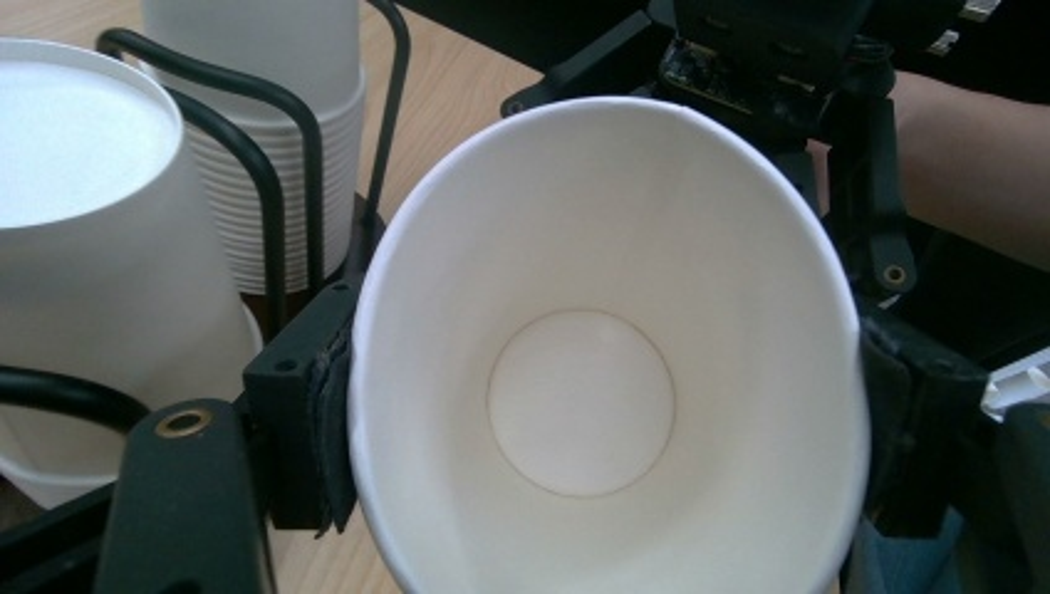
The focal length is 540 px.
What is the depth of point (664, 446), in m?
0.111
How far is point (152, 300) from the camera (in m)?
0.117
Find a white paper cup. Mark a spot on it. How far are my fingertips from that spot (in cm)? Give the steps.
Where the fingertips would meet: at (570, 332), depth ~ 11.4 cm
White paper cup: at (610, 414), depth ~ 11.7 cm
Ahead = object depth - fingertip depth = 11.7 - 11.4 = 0.3 cm
Right of the fingertips ~ 0.9 cm
Down from the fingertips ~ 1.8 cm
Straight-line distance = sqrt(ahead**2 + right**2 + down**2) = sqrt(0.3**2 + 0.9**2 + 1.8**2) = 2.0 cm
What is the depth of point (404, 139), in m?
0.365
